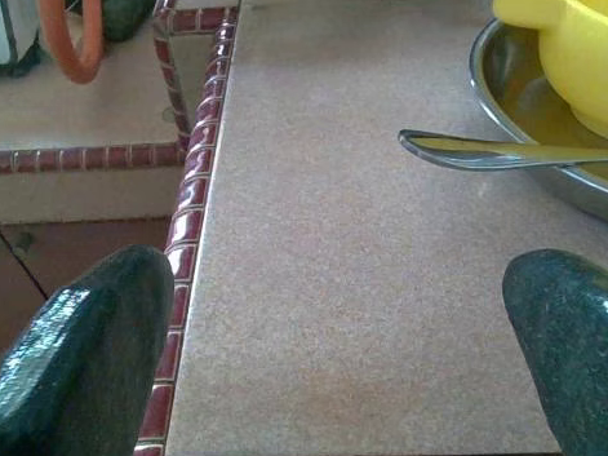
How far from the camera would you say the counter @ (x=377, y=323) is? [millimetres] Around 177 millimetres.
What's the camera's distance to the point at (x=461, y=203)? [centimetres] Roughly 21.2 centimetres from the viewpoint.
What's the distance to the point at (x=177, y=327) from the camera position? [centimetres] Close to 18.2 centimetres.
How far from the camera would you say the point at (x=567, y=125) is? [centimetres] Around 23.7 centimetres.
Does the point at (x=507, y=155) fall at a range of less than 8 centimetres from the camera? No
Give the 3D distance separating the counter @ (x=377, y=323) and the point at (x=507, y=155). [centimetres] It comes to 7.0 centimetres.
